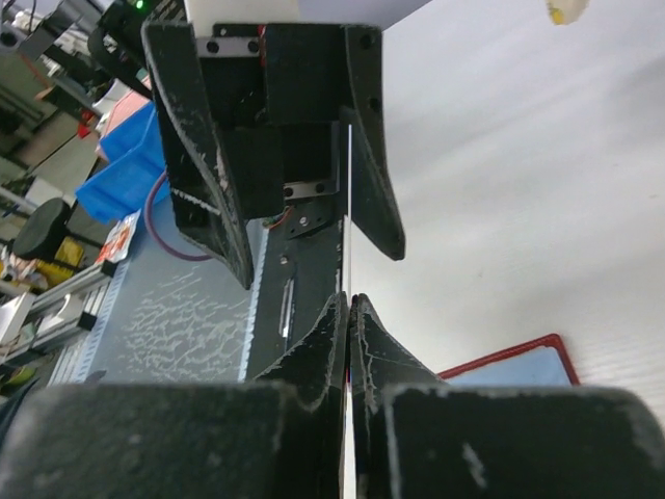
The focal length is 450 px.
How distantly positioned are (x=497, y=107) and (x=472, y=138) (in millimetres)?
44

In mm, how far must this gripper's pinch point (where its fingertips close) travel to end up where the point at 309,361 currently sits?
62

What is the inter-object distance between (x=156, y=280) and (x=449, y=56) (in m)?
0.539

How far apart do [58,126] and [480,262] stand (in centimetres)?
560.2

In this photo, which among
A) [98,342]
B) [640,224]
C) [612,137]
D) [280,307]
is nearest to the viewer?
[640,224]

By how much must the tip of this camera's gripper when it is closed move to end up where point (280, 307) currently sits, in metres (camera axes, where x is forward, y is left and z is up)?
(0.352, 0.063, -0.047)

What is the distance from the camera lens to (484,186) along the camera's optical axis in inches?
16.51

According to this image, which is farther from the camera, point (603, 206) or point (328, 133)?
point (603, 206)

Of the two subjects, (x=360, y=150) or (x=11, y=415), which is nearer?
(x=360, y=150)

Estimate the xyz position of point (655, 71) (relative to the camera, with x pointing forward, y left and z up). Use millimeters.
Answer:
(372, -279, 154)

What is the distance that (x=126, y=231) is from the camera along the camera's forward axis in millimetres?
872

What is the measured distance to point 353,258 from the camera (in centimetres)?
47.9

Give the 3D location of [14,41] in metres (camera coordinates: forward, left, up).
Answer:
(0.820, 0.563, 0.370)

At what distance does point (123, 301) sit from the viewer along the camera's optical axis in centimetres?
74.7

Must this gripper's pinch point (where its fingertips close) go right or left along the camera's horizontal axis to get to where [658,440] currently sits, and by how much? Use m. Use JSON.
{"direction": "right", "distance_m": 0.017}

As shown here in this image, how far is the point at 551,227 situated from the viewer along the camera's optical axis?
1.166 feet

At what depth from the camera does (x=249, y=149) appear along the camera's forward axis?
0.243m

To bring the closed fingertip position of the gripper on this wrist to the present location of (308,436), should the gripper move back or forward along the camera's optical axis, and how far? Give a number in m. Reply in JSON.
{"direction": "back", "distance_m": 0.105}

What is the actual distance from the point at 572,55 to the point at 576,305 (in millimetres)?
276

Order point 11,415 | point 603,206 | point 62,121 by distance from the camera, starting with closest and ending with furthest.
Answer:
point 603,206
point 11,415
point 62,121

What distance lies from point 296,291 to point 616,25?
423 mm

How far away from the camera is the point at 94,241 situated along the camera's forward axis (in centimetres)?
262.7

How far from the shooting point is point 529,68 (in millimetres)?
468

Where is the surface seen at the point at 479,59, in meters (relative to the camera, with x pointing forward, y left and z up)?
(0.525, -0.176, 0.226)

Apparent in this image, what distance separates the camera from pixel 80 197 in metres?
0.882

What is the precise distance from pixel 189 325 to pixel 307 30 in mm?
453

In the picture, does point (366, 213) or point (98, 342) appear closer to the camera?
point (366, 213)
